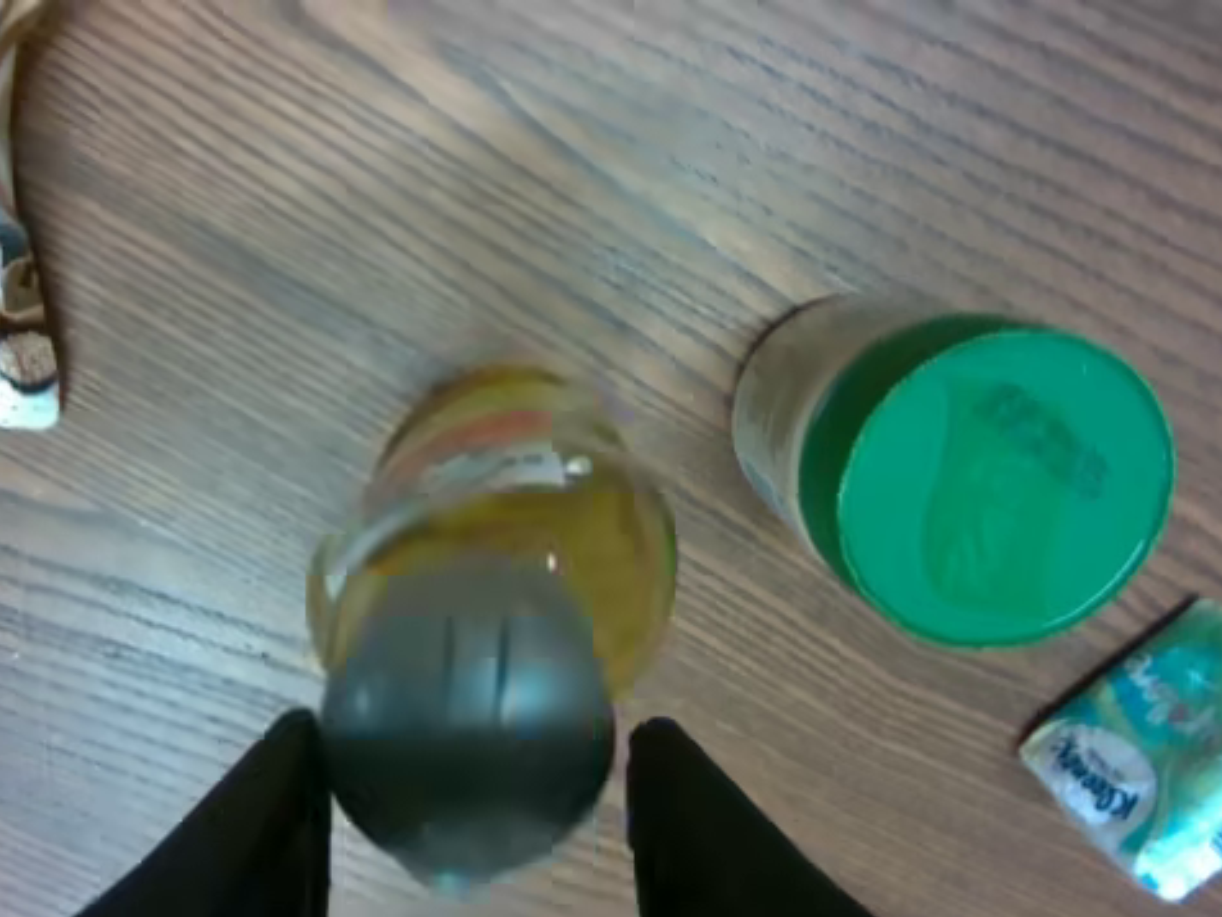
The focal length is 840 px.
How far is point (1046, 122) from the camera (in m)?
0.221
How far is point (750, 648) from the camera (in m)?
0.260
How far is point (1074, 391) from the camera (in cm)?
15.5
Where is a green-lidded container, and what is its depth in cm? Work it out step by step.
Position in the image: (953, 437)
Endpoints: (930, 637), (970, 316)
Size in pixels = sqrt((970 - 930)^2 + (637 - 316)^2) = 323 px
Physical size ≈ 6.4 cm
Distance = focal length * physical size / size in pixels = 840 * 6.4 / 323 = 16.6 cm
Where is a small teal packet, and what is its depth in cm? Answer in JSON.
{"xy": [1182, 756], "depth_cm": 22.7}
